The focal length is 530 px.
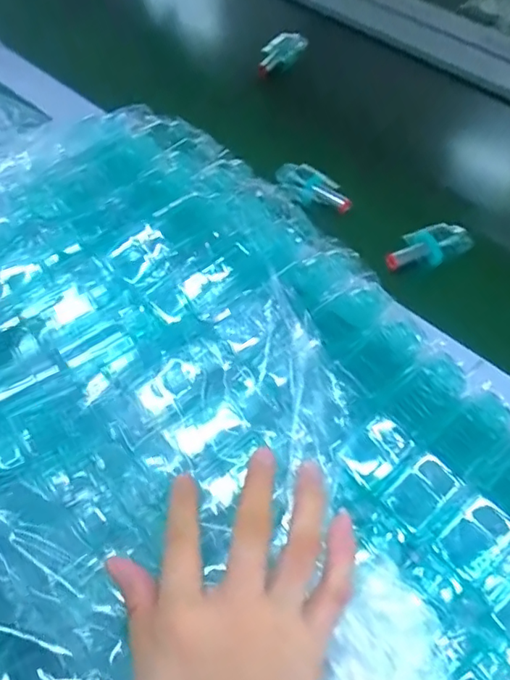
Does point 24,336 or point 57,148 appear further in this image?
point 57,148

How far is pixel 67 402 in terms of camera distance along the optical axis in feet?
1.088

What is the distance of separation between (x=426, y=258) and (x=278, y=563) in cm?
29.5

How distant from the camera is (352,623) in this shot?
0.270 meters

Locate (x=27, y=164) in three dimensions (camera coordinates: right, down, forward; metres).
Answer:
(-0.172, -0.132, 0.401)

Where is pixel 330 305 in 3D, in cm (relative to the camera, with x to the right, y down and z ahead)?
(5.7, -2.6, 40.1)

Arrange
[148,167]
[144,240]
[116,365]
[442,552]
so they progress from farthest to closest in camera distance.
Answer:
[148,167], [144,240], [116,365], [442,552]

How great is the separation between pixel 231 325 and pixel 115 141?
0.205m

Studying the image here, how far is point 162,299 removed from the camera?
0.378 metres

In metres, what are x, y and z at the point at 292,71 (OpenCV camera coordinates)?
(0.073, -0.523, 1.037)

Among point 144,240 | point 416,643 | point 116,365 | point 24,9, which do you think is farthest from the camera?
point 24,9

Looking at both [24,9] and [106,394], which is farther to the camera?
[24,9]

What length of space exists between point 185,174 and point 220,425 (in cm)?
21.7

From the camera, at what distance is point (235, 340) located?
384 mm

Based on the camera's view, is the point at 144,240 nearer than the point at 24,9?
Yes

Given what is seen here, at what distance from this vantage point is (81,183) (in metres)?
0.447

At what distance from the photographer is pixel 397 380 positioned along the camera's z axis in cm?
37.0

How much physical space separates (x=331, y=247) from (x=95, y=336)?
0.698 ft

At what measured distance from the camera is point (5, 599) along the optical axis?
0.292 metres

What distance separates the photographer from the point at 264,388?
362 millimetres

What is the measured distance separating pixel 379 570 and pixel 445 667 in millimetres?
53

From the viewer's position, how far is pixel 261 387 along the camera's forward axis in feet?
1.190

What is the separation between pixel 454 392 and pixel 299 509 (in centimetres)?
14.6
